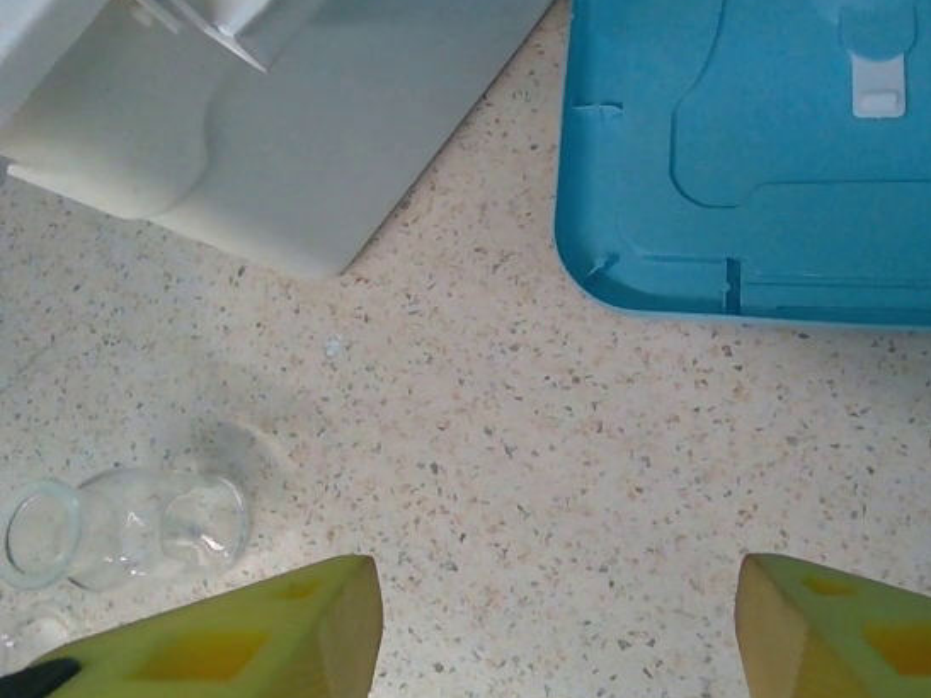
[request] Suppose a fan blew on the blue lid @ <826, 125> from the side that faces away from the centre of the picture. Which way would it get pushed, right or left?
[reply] Left.
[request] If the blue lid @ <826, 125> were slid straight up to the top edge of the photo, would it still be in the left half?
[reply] No.
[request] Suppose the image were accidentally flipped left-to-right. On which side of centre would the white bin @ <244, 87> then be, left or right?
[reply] Right.
